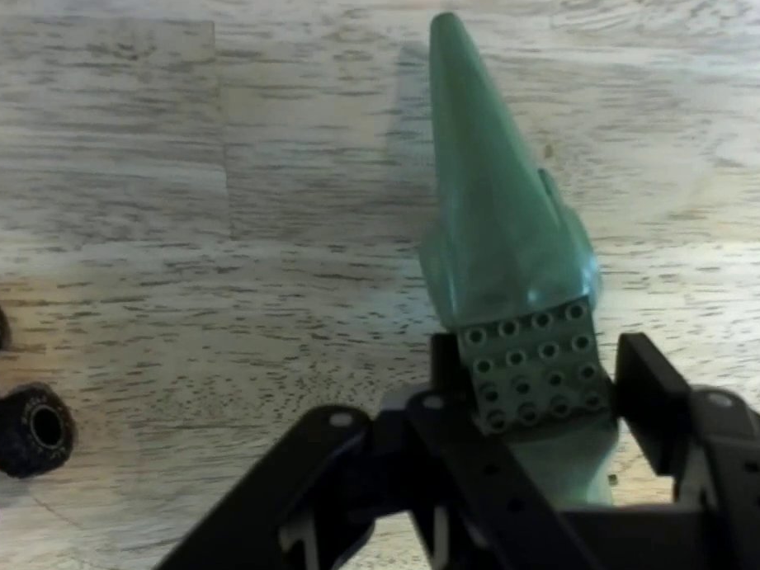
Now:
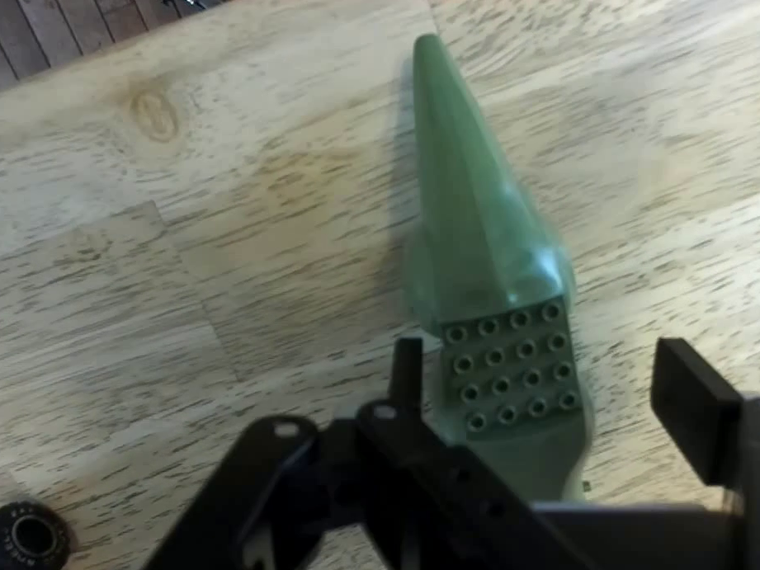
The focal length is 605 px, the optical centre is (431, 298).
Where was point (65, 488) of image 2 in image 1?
[16, 282]
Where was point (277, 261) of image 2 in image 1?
[315, 133]
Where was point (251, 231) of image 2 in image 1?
[300, 94]
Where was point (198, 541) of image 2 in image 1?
on the gripper
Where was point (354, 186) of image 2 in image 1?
[416, 89]
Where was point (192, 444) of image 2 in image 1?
[163, 283]
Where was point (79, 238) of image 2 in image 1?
[123, 33]
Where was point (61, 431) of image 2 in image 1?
[33, 223]
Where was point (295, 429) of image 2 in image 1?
on the gripper
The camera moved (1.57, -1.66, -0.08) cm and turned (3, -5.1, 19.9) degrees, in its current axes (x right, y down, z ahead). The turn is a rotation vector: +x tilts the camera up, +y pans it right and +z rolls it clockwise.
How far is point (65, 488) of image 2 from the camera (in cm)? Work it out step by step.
Same point in image 1: (16, 282)
Lens distortion: small
Without the rotation = (16, 282) rotated by (-3, 5.1, -19.9) degrees = (111, 440)
Parallax in y = 440 − 488 = -48 px
Pixels from centre = 440 − 298 = 142 px
Depth = (focal length × move down − pixels from centre × move ahead) ÷ parallax = (605 × (-1.66) − 142 × (-0.08)) ÷ (-48) = (-1004.3 − (-11.36)) ÷ (-48) = -992.94 ÷ (-48) = 20.7 cm
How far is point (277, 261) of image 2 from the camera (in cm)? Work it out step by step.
Same point in image 1: (315, 133)
Lens distortion: small
Without the rotation = (315, 133) rotated by (-3, 5.1, -19.9) degrees = (328, 207)
Parallax in y = 207 − 261 = -54 px
Pixels from centre = 207 − 298 = -91 px
Depth = (focal length × move down − pixels from centre × move ahead) ÷ parallax = (605 × (-1.66) − (-91) × (-0.08)) ÷ (-54) = (-1004.3 − 7.28) ÷ (-54) = -1011.58 ÷ (-54) = 18.7 cm
